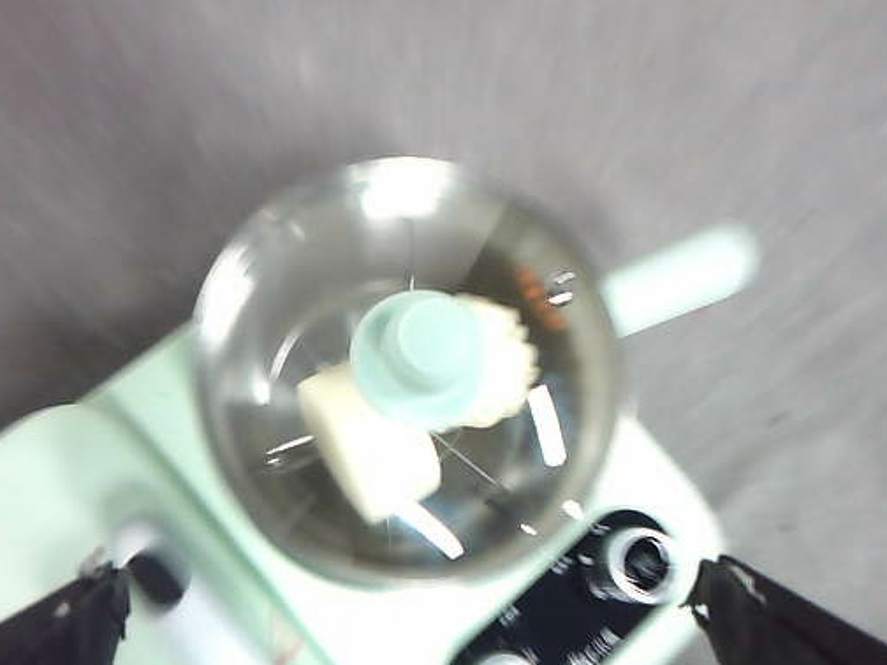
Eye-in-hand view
### Figure out whether the smooth block bun at (365,447) lies left or right of the hand. Reply in plain English.
Left, as far as I can tell.

### Determine if the end effector, advanced 10 inches along its pointing direction, would still be short of the smooth block bun at (365,447). Write 1 for yes and 0 for no.
0

